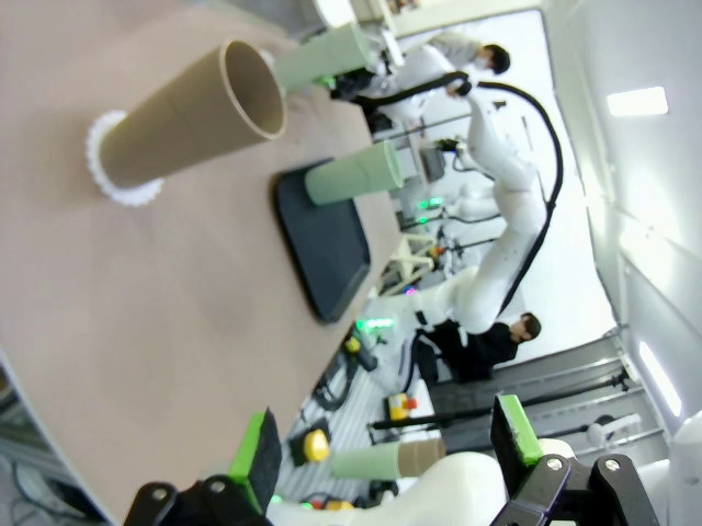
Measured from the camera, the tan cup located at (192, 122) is 257 mm away.
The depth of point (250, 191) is 533 mm.
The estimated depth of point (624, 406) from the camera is 3239 mm.
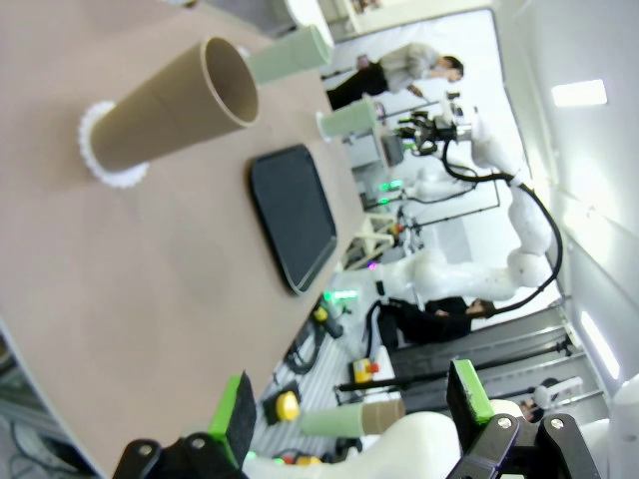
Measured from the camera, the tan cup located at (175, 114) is 260 mm away.
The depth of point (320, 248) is 819 mm.
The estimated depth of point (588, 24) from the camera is 1847 mm.
